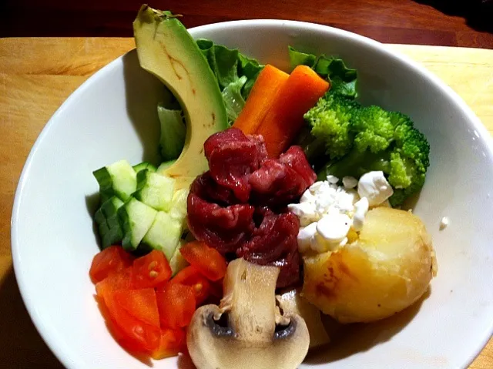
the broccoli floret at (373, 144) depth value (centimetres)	40.0
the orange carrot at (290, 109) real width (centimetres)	1.8
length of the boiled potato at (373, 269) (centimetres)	6.4
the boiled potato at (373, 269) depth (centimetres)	37.0
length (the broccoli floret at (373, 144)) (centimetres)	6.8
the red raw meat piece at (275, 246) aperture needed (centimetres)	3.0
